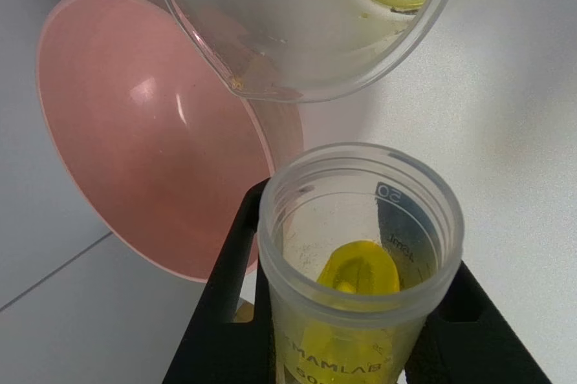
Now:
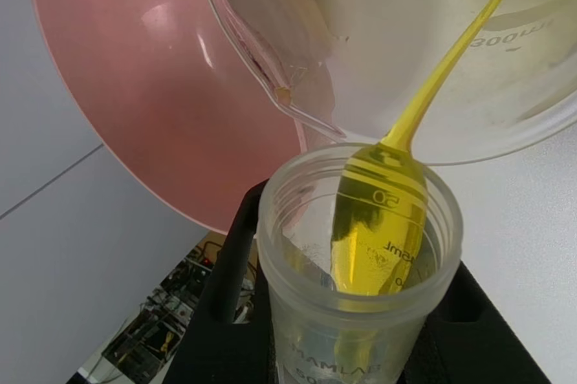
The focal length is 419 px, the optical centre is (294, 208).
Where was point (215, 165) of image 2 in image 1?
[200, 221]
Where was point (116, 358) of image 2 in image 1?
out of view
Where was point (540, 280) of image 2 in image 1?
[534, 296]
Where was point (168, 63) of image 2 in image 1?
[154, 135]
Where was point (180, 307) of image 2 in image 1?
out of view
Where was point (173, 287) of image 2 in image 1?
out of view
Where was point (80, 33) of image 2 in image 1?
[75, 108]
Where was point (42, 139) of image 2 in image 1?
[37, 228]
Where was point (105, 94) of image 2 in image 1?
[96, 162]
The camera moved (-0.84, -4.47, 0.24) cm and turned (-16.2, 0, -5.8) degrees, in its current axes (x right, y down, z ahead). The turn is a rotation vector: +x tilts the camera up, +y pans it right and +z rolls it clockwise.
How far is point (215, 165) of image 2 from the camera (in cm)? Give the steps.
Match in image 1: (200, 221)
Lens distortion: small
Corrected for the turn = (200, 221) rotated by (16.2, 0, 5.8) degrees = (202, 90)
Parallax in y = 90 - 165 = -75 px
Pixels from centre = 90 - 208 = -118 px
Depth = (focal length × move down - pixels from centre × move ahead) / parallax = (419 × (-4.47) - (-118) × 0.24) / (-75) = (-1872.93 - (-28.32)) / (-75) = -1844.61 / (-75) = 24.6 cm
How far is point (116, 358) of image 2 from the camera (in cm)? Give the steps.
Match in image 1: out of view, so can't triangulate
Estimated depth ≈ 211.8 cm
